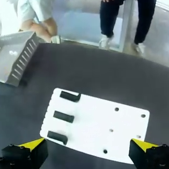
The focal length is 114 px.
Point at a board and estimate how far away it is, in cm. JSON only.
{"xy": [100, 127], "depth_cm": 30.2}
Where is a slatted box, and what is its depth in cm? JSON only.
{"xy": [10, 54], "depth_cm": 41.6}
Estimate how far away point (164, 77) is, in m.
0.33
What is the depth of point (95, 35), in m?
1.24
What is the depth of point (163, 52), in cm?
113.6
